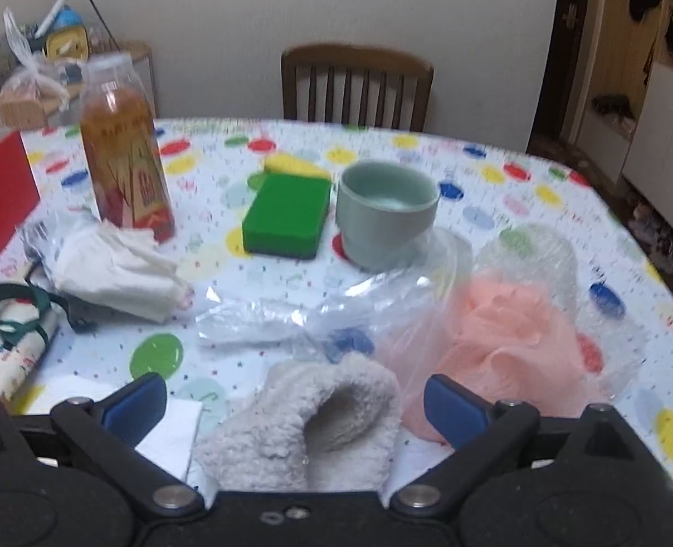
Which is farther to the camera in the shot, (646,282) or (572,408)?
(646,282)

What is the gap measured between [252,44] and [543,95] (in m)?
2.433

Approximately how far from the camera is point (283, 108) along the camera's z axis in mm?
1238

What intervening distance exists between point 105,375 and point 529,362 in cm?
28.4

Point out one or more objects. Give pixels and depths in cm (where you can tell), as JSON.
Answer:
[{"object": "pink mesh sponge", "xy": [503, 346]}, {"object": "fluffy grey sock", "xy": [308, 435]}, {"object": "wooden chair", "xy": [356, 58], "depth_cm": 112.1}]

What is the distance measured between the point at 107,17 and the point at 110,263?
4.054ft

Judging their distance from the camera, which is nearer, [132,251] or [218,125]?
[132,251]

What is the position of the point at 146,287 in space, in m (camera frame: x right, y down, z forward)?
(-0.140, 0.010, 0.285)

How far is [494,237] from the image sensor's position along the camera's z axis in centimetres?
43.5

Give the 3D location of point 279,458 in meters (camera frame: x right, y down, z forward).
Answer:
(-0.025, 0.085, 0.175)

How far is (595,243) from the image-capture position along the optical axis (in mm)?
449

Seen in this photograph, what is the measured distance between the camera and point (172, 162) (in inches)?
20.51

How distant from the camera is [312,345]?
0.962 ft

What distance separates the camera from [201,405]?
0.254 metres

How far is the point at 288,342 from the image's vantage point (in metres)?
0.306

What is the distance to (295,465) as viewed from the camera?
0.176m

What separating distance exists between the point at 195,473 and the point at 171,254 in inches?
8.71

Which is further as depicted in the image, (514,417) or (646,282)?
(646,282)
